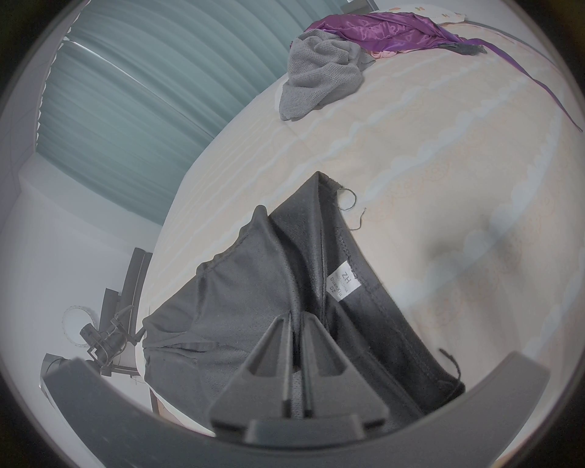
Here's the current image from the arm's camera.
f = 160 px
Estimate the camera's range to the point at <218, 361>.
Somewhere near 0.123m.

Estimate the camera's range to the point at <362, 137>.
Somewhere near 0.140m.

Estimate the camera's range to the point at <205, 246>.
Somewhere near 0.255m.

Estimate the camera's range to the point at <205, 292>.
Somewhere near 0.183m.

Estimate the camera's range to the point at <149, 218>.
Somewhere near 1.793m.

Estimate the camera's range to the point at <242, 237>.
Somewhere near 0.176m.

